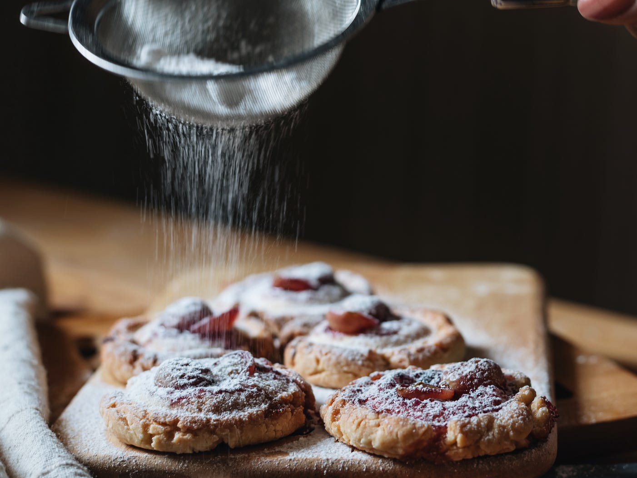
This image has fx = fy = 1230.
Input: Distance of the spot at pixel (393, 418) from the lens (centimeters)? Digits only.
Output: 40.8
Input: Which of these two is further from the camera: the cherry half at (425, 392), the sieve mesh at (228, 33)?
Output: sieve mesh
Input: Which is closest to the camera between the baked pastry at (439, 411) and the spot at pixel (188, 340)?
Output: baked pastry at (439, 411)
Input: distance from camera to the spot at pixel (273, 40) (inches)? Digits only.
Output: 19.9
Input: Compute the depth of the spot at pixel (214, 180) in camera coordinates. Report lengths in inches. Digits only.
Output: 18.7
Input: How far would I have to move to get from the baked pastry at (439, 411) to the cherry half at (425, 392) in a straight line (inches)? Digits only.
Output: 0.5
